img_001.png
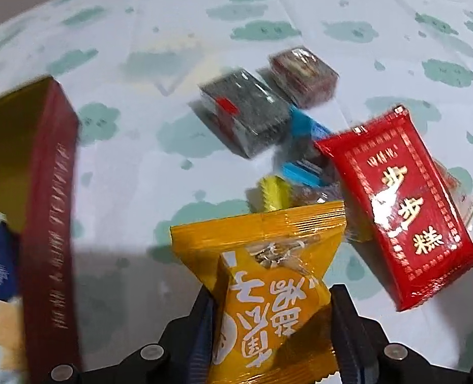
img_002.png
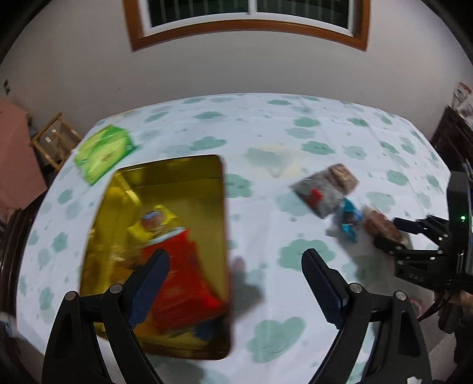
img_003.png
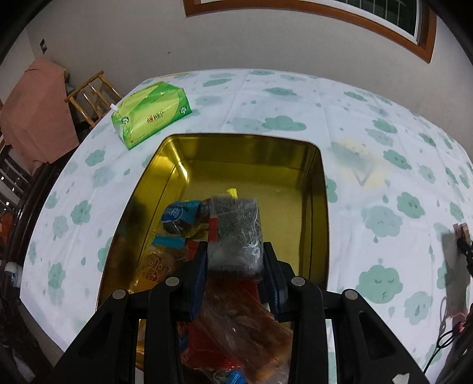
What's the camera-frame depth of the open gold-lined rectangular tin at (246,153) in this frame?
About 20.5 centimeters.
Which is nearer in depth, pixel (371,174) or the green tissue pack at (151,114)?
Pixel (371,174).
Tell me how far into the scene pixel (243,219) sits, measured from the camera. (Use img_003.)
About 11.4 centimeters.
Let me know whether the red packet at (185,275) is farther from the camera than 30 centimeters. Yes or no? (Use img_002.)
No.
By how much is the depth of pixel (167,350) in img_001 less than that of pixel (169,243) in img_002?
11.1 centimeters.
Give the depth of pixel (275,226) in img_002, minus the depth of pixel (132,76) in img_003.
-78.7 centimeters.
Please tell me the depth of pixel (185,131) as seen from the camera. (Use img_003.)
About 27.2 centimeters.
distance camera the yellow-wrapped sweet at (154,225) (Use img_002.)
About 21.3 centimeters.
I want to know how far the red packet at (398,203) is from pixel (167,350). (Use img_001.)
About 13.5 centimeters.
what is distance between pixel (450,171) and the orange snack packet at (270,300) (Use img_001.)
About 18.2 centimeters.
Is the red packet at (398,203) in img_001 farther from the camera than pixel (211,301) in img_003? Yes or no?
Yes.
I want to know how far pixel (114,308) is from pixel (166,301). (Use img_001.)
About 3.2 centimeters.
